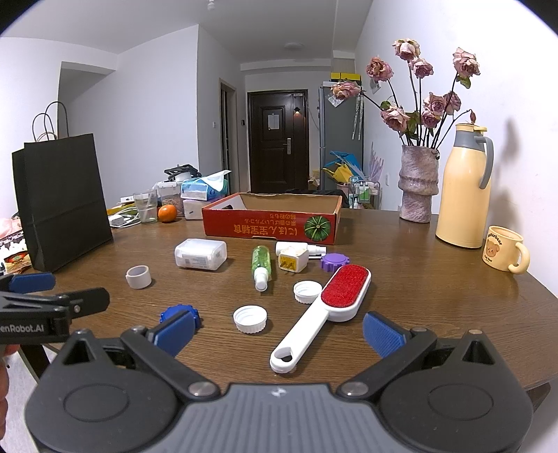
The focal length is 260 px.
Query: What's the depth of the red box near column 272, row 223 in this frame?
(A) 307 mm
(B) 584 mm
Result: B
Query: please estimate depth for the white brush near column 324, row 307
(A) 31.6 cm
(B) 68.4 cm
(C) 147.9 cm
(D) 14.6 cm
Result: A
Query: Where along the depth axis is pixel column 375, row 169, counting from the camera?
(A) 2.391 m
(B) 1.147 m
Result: A
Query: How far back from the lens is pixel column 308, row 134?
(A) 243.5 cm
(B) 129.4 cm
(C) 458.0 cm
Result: C
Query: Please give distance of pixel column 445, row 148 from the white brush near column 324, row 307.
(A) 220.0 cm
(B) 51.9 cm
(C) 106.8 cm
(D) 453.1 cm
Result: C
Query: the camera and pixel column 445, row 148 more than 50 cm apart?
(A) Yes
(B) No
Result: A
